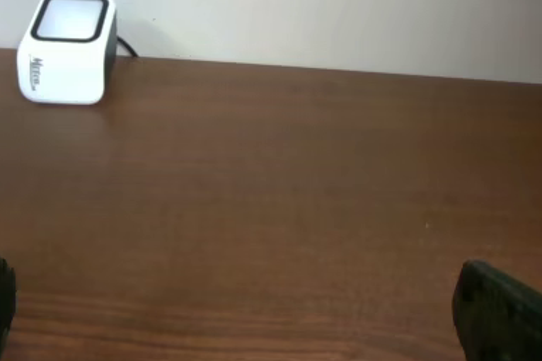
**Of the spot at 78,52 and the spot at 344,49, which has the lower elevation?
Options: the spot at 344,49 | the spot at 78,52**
the spot at 344,49

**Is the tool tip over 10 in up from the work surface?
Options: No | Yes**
No

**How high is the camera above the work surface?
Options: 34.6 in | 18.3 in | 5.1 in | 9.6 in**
9.6 in

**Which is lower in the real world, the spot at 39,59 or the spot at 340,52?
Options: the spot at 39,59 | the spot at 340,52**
the spot at 340,52

